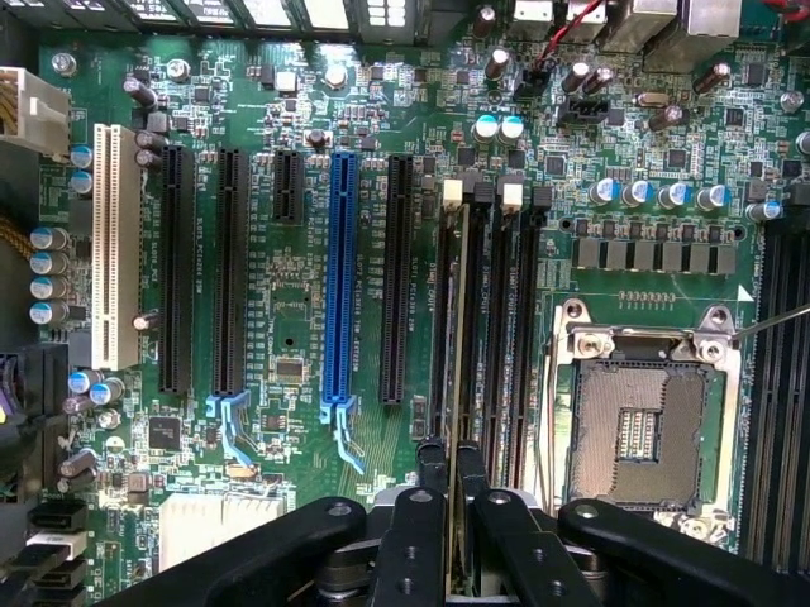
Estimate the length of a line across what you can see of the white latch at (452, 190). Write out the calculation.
Actual size ≈ 1.1 cm
Edge pixels: (452, 178), (452, 211)
Apparent size = 211 - 178 = 33 px
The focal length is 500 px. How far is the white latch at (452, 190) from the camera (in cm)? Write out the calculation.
Distance = focal length * actual size / apparent size = 500 * 1.1 / 33 = 16.7 cm
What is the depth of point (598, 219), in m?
0.188
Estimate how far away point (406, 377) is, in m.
0.192
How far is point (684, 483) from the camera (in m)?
0.193
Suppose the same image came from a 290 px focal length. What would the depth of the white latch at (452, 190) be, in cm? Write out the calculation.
Distance = focal length * actual size / apparent size = 290 * 1.1 / 33 = 9.7 cm
